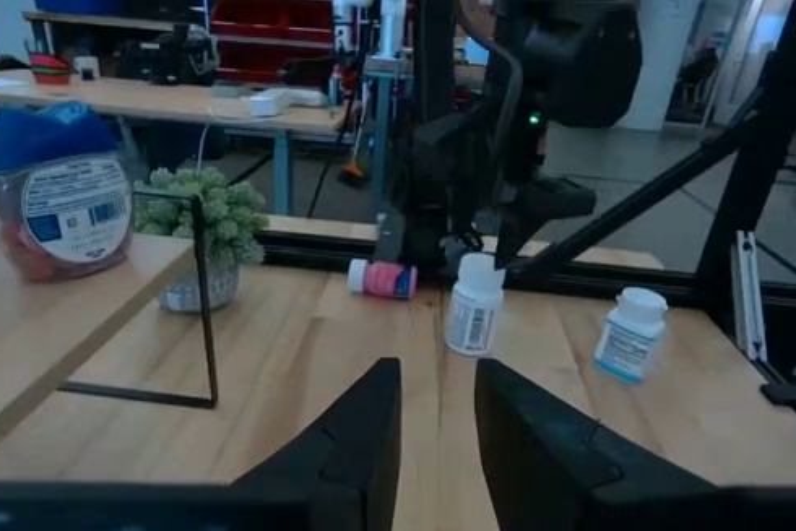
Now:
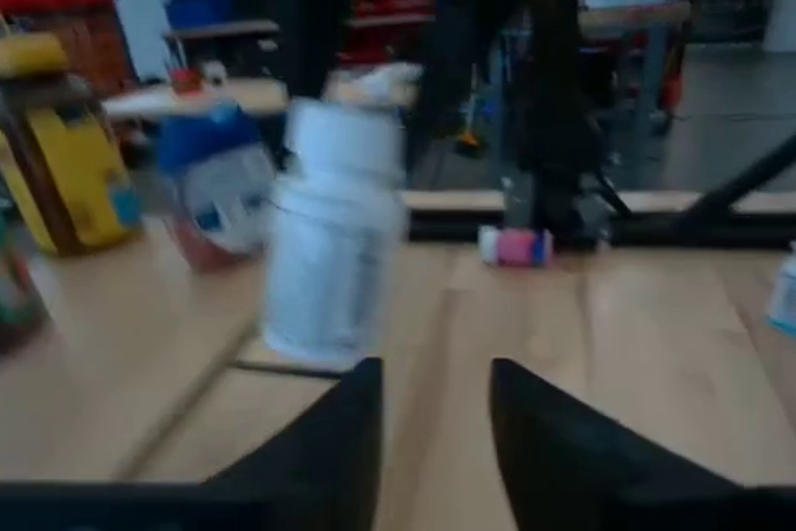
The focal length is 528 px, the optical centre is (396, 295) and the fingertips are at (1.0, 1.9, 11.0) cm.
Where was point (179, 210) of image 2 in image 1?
[8, 213]
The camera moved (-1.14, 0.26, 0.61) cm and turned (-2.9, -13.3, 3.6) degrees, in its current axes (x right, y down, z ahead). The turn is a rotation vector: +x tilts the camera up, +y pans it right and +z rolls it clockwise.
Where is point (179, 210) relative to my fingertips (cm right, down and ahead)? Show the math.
Same point in image 1: (8, 213)
Lens distortion: small, but the point shifts too little to triangulate reliably
Depth by eye ≈ 30.0 cm
Right of the camera = (x − centre x) × depth ÷ focal length = (179 − 396) × 30.0 ÷ 528 = -12.3 cm
Down from the camera = (y − centre y) × depth ÷ focal length = (210 − 295) × 30.0 ÷ 528 = -4.8 cm
From the fingertips = (right, down, depth) − fingertips = (-12.3, -4.8, 30.0) − (1.0, 1.9, 11.0) = (-13.3, -6.7, 19.0) cm
Between the fingers? no
